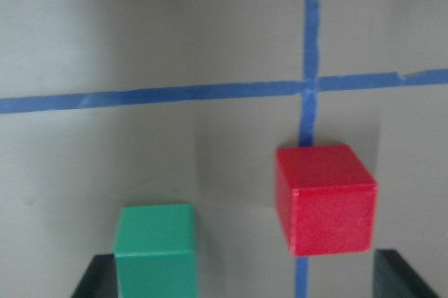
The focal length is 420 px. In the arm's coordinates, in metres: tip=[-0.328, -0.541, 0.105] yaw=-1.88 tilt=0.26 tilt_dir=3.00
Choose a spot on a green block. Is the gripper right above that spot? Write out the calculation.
Green block: at (154, 250)
Spot straight below the gripper: (220, 132)
Offset right in the image ≈ -0.043 m
Offset up in the image ≈ -0.055 m
Image right, in the arm's axes = (cos(yaw), sin(yaw)) = (cos(-1.88), sin(-1.88)) = (-0.304, -0.953)
Image up, in the arm's axes = (-sin(yaw), cos(yaw)) = (0.953, -0.304)
Move = offset right × image right + offset up × image up = -0.043 × (-0.304, -0.953) + (-0.055) × (0.953, -0.304) = (-0.039, 0.058) m
Goal = tip + move = (-0.328, -0.541) + (-0.039, 0.058) = (-0.367, -0.483) m
Distance to move = √((-0.039)² + 0.058²) = 0.070 m
Lined up (within 0.02 m)? 0.070 ≥ 0.02, so no
